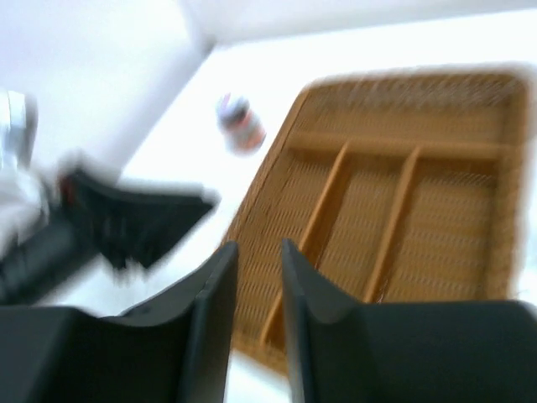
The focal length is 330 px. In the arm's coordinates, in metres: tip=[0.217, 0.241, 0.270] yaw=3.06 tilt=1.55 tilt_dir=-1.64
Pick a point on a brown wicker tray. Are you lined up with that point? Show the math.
Brown wicker tray: at (388, 174)
Spot straight below the gripper: (370, 362)
Gap right in the picture ≈ 0.067 m
Gap up in the picture ≈ 0.207 m
Picture right, in the arm's axes = (cos(yaw), sin(yaw)) = (cos(3.06), sin(3.06)) = (-0.997, 0.082)
Picture up, in the arm's axes = (-sin(yaw), cos(yaw)) = (-0.082, -0.997)
Move = gap right × picture right + gap up × picture up = 0.067 × (-0.997, 0.082) + 0.207 × (-0.082, -0.997) = (-0.084, -0.201) m
Goal = tip + move = (0.217, 0.241) + (-0.084, -0.201) = (0.133, 0.040) m
Distance to move = √((-0.084)² + (-0.201)²) = 0.218 m
Lined up (within 0.02 m)? 0.218 ≥ 0.02, so no
